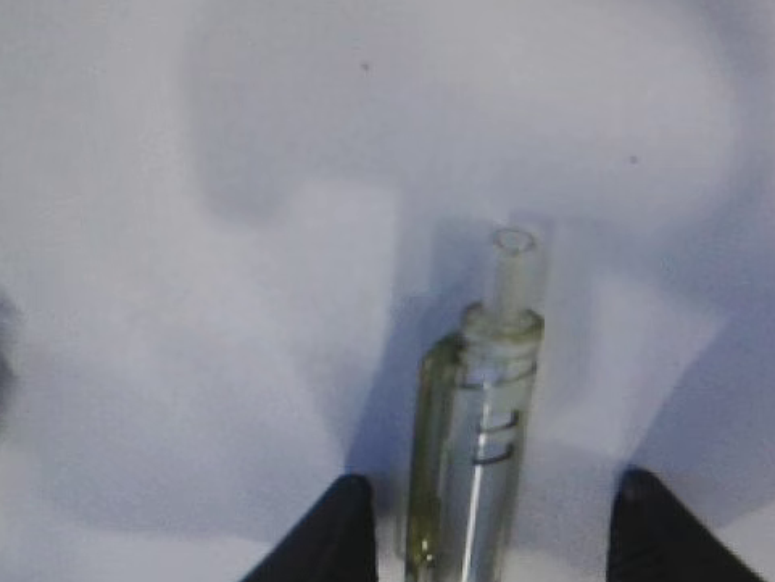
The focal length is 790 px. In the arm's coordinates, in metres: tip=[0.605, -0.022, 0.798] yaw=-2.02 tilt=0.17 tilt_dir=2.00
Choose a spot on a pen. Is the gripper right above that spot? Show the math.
Pen: pixel (469, 490)
Going straight down, the gripper lands at: (490, 495)
Gap right in the picture ≈ -0.002 m
Gap up in the picture ≈ 0.009 m
Picture right, in the arm's axes = (cos(yaw), sin(yaw)) = (cos(-2.02), sin(-2.02)) = (-0.434, -0.901)
Picture up, in the arm's axes = (-sin(yaw), cos(yaw)) = (0.901, -0.434)
Move = gap right × picture right + gap up × picture up = -0.002 × (-0.434, -0.901) + 0.009 × (0.901, -0.434) = (0.009, -0.002) m
New position = tip + move = (0.605, -0.022) + (0.009, -0.002) = (0.614, -0.024) m
Distance to move = √(0.009² + (-0.002)²) = 0.009 m
Lined up (within 0.02 m)? 0.009 < 0.02, so yes
